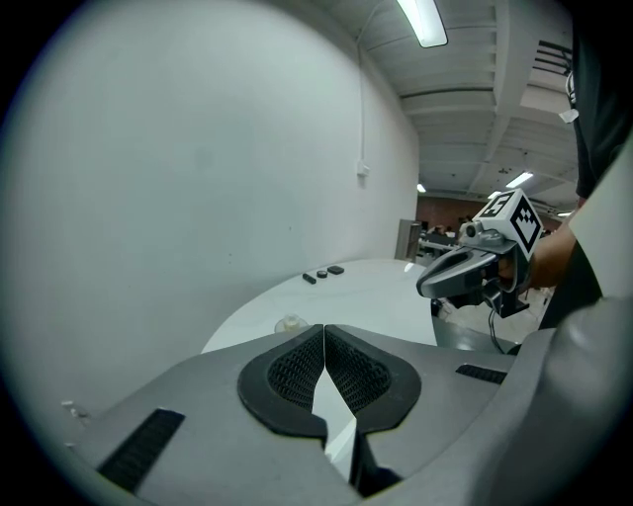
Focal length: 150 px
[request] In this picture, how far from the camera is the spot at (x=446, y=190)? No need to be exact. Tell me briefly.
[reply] That's 4.5 metres.
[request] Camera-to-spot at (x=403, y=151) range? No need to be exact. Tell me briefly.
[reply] The camera is 1.4 metres from the spot at (x=403, y=151).
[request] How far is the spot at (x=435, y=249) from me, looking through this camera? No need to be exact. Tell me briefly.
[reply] Close to 3.8 metres.
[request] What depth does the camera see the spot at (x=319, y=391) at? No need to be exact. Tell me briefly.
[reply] Its depth is about 0.2 metres.
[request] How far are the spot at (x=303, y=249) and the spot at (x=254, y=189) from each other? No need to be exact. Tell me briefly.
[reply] About 0.3 metres apart.
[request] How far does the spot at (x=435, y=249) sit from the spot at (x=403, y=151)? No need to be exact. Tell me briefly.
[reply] Around 3.6 metres.
